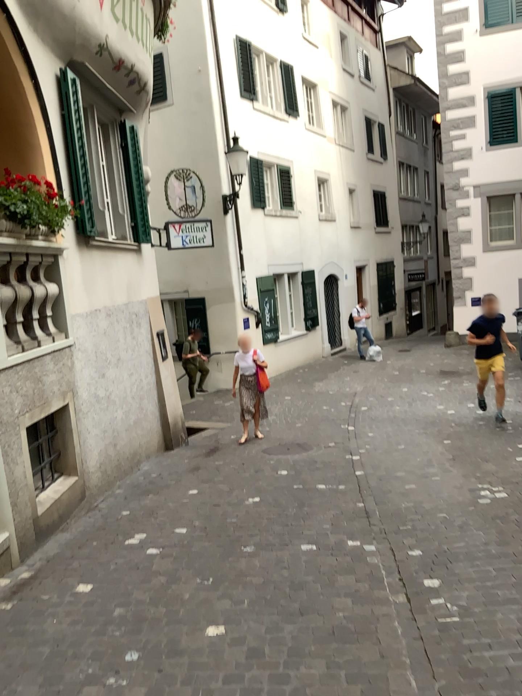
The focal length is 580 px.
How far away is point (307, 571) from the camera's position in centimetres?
377

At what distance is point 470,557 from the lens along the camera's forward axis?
378cm

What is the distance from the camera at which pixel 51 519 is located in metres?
4.84

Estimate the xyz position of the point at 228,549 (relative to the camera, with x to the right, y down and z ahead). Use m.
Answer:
(-0.24, 1.46, 4.20)

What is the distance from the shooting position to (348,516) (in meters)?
4.76

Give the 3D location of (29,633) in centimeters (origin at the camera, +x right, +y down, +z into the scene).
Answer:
(-123, 153, 310)

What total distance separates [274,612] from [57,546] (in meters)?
1.96

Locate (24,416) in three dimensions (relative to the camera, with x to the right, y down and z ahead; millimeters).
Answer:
(-1808, 533, 4430)

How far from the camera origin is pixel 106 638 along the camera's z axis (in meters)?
3.01

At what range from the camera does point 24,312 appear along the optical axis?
15.0 feet

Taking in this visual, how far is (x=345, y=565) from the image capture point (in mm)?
3820

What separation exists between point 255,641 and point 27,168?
4141mm

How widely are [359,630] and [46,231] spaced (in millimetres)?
3648

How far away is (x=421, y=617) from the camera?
308 centimetres

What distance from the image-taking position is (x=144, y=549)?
425 centimetres
